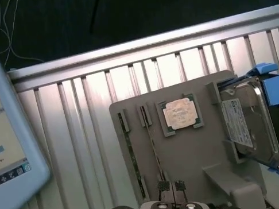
I want to know how far the pendant near x=6, y=161 is from the grey tray near x=198, y=150. -> roughly 291 mm
What's the depth to the grey tray near x=198, y=150? -> roughly 353 mm
Which one is deeper in the image, the hard drive near x=253, y=123 or the pendant near x=6, y=161? -> the pendant
Nearer to camera: the spot at x=90, y=21, or the spot at x=215, y=205? -> the spot at x=215, y=205
Which of the spot at x=108, y=128 and the spot at x=248, y=148 is at the greater distance from the camera? -> the spot at x=108, y=128
From the spot at x=235, y=200, how far is the hard drive near x=253, y=123? -> roughly 84 mm
Can you tell me whether the spot at x=172, y=169 or the spot at x=235, y=200 is closer to the camera? -> the spot at x=235, y=200
Estimate the camera's range to the spot at x=171, y=134. -> roughly 346 mm
